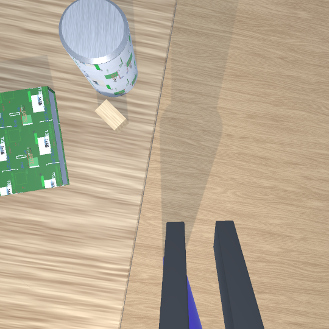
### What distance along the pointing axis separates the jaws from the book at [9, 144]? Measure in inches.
Looks like 9.5 inches.

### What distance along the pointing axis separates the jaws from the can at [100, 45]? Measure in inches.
Looks like 8.7 inches.

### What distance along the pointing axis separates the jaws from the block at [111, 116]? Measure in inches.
Looks like 10.4 inches.

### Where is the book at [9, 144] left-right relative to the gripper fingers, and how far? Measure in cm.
I'd say 21.0 centimeters left.

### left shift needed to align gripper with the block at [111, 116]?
Yes.

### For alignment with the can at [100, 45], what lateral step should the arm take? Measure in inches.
Around 3.0 inches left.

